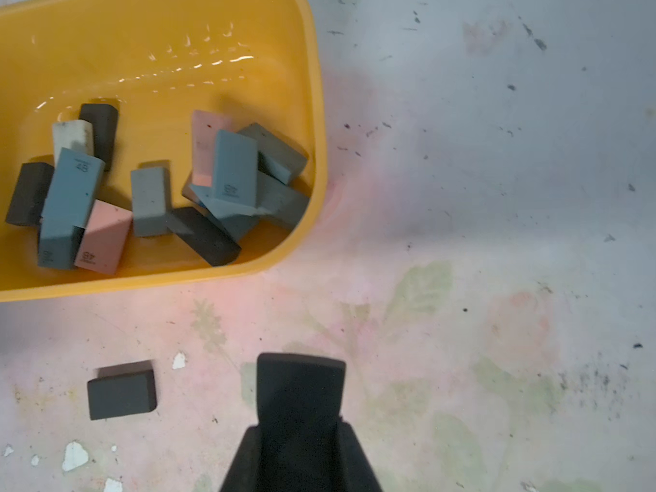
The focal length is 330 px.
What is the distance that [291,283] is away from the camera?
0.221 metres

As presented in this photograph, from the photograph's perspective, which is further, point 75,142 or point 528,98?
point 528,98

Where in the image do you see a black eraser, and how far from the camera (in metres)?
(300, 393), 0.087 metres

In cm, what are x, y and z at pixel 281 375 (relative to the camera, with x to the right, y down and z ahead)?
(-1.3, 3.3, 8.8)

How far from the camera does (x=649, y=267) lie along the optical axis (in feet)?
0.719

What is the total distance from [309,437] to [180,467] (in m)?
0.182

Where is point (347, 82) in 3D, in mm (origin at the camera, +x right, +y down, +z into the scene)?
(12, -108, 236)

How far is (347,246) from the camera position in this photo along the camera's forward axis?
0.223 metres

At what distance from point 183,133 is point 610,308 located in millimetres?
297

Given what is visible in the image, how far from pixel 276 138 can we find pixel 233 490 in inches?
7.63

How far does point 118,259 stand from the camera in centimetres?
21.2

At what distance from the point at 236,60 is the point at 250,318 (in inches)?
6.83

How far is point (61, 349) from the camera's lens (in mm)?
220

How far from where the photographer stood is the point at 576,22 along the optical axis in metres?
0.236

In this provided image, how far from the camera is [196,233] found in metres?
0.189

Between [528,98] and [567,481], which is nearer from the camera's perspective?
[567,481]

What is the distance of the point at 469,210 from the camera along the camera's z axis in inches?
8.83
